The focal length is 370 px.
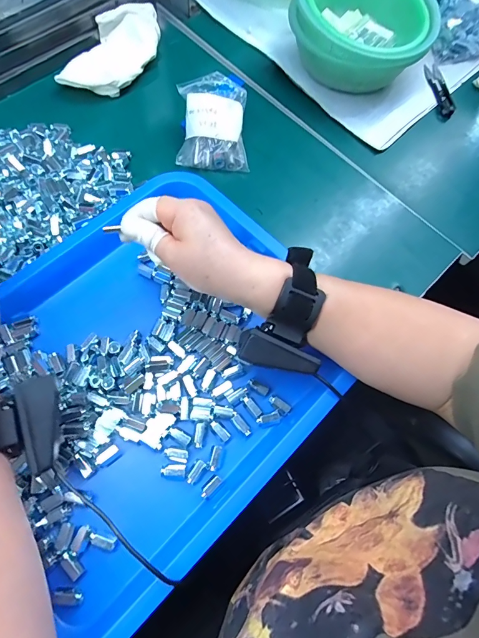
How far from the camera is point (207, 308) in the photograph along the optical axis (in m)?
0.378

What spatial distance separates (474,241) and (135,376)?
41.0cm

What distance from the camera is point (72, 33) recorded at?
50.0 centimetres

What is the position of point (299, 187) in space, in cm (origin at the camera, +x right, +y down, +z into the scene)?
(7.4, -16.1, 44.9)

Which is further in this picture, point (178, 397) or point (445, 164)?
point (445, 164)

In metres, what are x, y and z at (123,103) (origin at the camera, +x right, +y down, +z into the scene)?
(-0.155, -0.286, 0.488)

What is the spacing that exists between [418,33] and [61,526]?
68.7 cm

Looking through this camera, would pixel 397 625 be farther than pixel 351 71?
No

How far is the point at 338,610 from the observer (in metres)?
0.199

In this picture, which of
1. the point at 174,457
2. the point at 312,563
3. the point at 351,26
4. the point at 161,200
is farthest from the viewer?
the point at 351,26

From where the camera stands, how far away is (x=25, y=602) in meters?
0.232

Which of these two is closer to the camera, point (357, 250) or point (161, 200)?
point (161, 200)

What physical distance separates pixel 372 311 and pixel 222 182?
0.258 meters

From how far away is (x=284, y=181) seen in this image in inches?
17.62

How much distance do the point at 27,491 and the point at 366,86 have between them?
0.605 metres

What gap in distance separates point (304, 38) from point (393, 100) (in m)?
0.148

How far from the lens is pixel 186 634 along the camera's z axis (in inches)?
18.80

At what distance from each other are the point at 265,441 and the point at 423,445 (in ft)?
1.046

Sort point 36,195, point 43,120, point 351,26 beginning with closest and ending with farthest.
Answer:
1. point 36,195
2. point 43,120
3. point 351,26

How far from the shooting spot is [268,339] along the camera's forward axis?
30.9cm

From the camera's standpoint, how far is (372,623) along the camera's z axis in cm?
18.6

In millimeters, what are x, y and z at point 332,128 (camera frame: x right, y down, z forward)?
(123, -252, 487)

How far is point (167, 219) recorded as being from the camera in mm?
297
